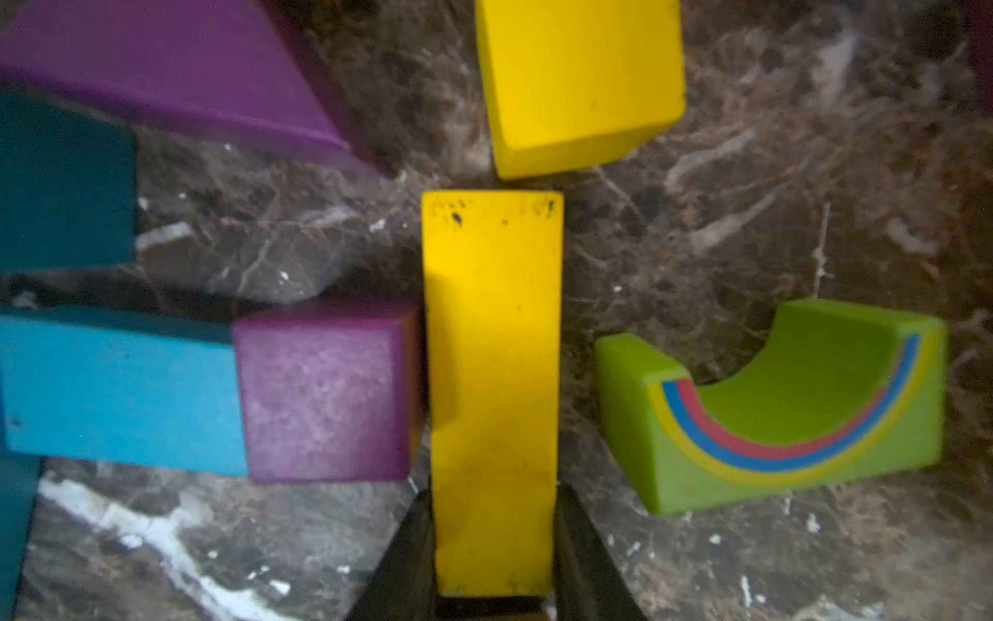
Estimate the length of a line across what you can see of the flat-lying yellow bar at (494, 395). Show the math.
True size ≈ 2.9 cm
Endpoints: (429, 395), (558, 395)
Apparent size = 558 - 429 = 129 px
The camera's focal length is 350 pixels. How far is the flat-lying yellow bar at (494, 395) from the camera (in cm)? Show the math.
Depth = focal length · true size / apparent size = 350 · 2.9 / 129 = 7.9 cm
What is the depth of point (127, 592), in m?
0.100
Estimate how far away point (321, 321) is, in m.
0.061
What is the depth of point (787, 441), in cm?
6.7
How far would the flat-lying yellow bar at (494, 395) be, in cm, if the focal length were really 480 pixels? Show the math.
Depth = focal length · true size / apparent size = 480 · 2.9 / 129 = 10.8 cm
